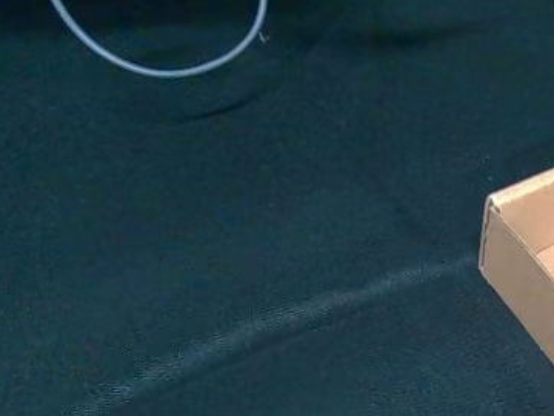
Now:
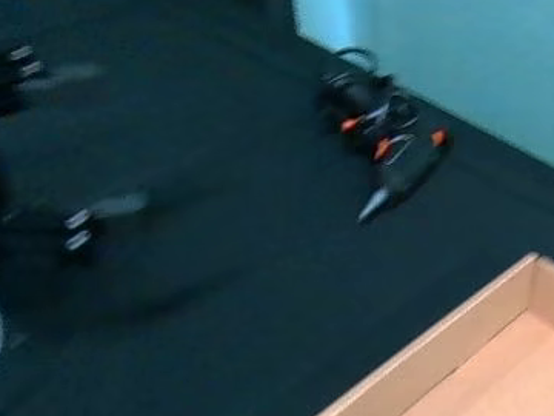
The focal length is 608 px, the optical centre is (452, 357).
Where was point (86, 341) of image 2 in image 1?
[329, 54]
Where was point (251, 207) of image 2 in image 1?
out of view
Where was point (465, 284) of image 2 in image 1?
out of view
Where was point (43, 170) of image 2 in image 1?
out of view
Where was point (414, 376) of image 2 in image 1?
out of view
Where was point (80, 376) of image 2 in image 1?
[321, 85]
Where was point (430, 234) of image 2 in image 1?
out of view
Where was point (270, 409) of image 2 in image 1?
[509, 159]
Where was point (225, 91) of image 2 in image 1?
out of view
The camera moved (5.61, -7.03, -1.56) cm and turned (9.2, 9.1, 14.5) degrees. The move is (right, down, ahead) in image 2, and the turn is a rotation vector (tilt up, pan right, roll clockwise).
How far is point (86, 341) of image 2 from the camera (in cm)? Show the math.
Same point in image 1: (329, 54)
Lens distortion: small
Without the rotation = (329, 54) rotated by (-9.2, -9.1, -14.5) degrees = (175, 205)
Parallax in y = 205 - 341 = -136 px
Pixels from centre = 205 - 357 = -152 px
Depth = (focal length × move down - pixels from centre × move ahead) / parallax = (608 × (-7.03) - (-152) × (-1.56)) / (-136) = (-4274.24 - 237.12) / (-136) = -4511.36 / (-136) = 33.2 cm
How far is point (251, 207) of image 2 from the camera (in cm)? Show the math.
Same point in image 1: out of view, so can't triangulate
Estimated depth ≈ 41.6 cm
